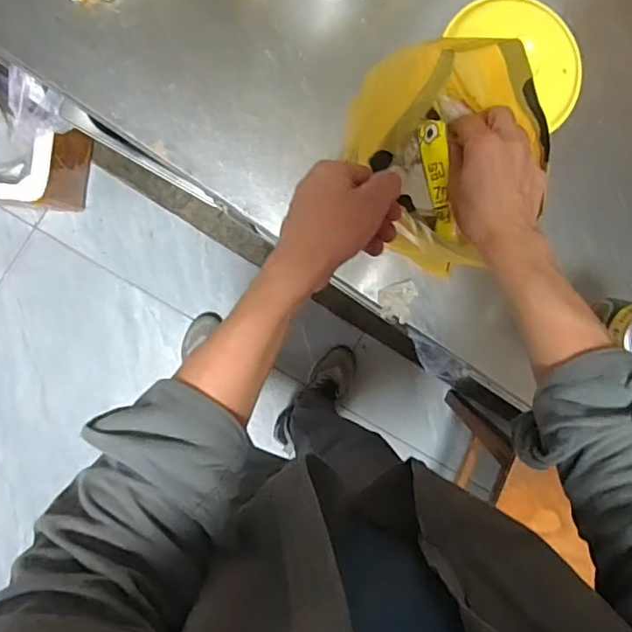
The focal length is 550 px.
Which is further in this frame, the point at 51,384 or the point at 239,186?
the point at 51,384

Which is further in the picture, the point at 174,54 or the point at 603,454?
the point at 174,54

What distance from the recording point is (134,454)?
0.332 metres

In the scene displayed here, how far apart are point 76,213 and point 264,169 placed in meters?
0.891

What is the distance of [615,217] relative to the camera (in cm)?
65.2

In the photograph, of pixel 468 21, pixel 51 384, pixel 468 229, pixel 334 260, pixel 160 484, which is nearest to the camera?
pixel 160 484

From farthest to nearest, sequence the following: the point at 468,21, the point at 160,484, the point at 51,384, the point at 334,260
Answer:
1. the point at 51,384
2. the point at 468,21
3. the point at 334,260
4. the point at 160,484

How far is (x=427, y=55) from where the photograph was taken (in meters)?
0.459

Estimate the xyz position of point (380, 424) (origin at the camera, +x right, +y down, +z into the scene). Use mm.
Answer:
(167, 270, 1411)

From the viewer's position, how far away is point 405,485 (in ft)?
1.334

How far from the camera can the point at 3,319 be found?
52.77 inches

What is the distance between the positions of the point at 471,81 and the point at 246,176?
261 mm

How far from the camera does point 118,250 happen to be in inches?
52.86

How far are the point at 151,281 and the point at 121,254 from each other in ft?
0.315

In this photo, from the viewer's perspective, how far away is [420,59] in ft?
1.520

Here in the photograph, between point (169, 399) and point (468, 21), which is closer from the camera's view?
point (169, 399)

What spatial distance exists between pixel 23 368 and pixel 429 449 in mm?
1000

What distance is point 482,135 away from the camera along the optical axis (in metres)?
0.430

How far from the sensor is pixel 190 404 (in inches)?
13.62

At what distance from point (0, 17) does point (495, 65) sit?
0.525 m

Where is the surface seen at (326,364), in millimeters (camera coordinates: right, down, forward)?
(29, 117, 1379)

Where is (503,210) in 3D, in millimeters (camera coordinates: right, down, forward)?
(150, -85, 425)

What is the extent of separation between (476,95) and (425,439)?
1.058m
